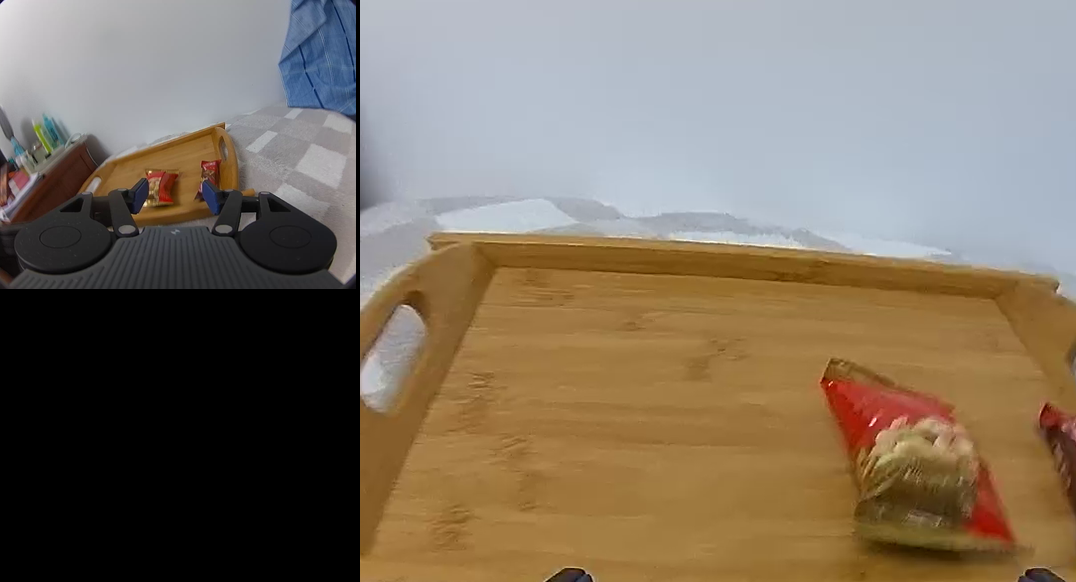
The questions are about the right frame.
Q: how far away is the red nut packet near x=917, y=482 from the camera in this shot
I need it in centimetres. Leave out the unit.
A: 23.0
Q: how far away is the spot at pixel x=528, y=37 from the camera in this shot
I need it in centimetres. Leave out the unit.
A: 54.1
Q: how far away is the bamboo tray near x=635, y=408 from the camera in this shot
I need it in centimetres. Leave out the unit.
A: 31.2
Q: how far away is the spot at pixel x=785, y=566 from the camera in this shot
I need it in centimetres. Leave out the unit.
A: 23.6
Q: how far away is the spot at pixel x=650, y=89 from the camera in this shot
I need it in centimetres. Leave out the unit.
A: 55.8
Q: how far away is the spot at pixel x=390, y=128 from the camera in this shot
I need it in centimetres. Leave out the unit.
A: 57.6
